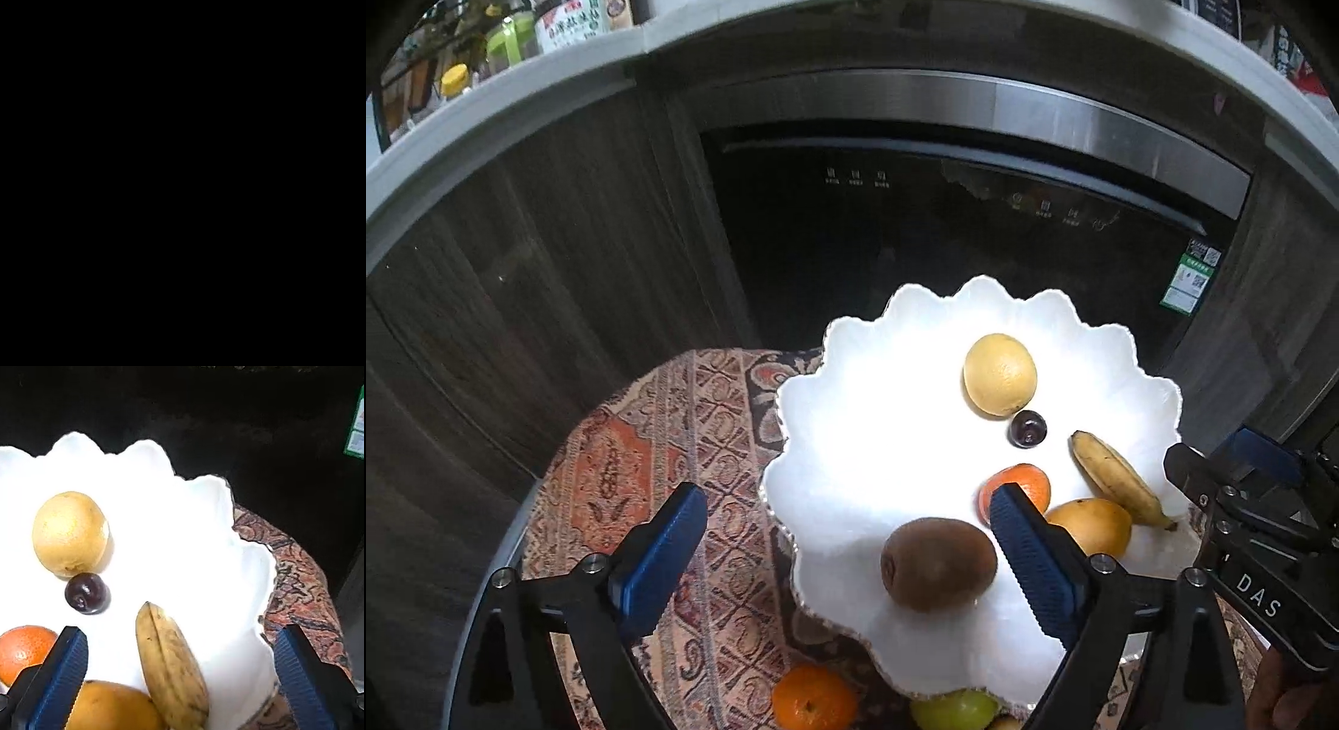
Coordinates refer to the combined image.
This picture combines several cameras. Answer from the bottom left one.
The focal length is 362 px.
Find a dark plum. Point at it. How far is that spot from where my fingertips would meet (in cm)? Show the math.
Where the fingertips would meet: at (182, 635), depth ≈ 12.9 cm
Dark plum: at (88, 593), depth ≈ 22.4 cm
Ahead = object depth - fingertip depth = 22.4 - 12.9 = 9.5 cm
Right of the fingertips ≈ -6.0 cm
Down from the fingertips ≈ 0.0 cm
Straight-line distance = √(ahead² + right² + down²) = √(9.5² + (-6.0)² + 0.0²) = 11.2 cm
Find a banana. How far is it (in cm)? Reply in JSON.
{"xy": [171, 677], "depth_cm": 16.9}
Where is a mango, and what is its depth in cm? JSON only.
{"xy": [111, 724], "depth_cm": 15.7}
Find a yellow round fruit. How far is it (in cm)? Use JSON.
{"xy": [70, 532], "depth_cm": 22.4}
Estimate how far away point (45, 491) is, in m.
0.27
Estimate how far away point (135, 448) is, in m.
0.25
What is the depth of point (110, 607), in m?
0.24
